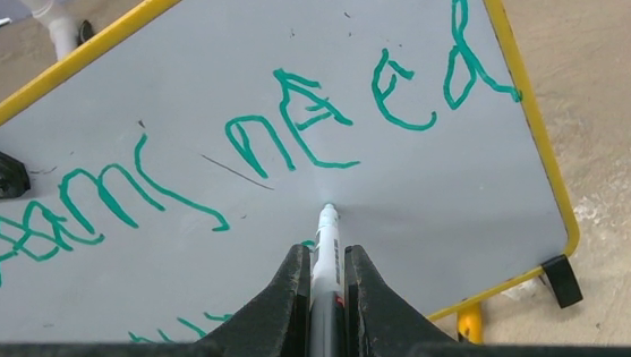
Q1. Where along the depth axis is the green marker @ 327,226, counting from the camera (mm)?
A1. 187 millimetres

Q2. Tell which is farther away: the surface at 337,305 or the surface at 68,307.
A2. the surface at 68,307

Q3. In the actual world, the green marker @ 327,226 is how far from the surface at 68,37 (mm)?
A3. 570 millimetres

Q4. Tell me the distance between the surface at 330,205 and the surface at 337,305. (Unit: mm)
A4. 101 millimetres

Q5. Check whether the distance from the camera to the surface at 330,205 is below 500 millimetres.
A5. yes

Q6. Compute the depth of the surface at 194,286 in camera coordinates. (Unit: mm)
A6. 240 millimetres

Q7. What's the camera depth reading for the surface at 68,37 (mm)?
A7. 626 millimetres

